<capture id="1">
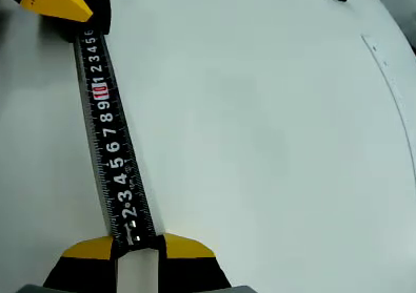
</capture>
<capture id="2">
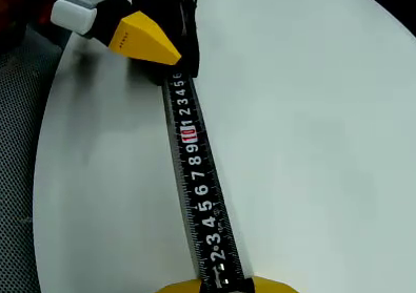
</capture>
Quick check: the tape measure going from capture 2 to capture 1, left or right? Left
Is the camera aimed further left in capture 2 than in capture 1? Yes
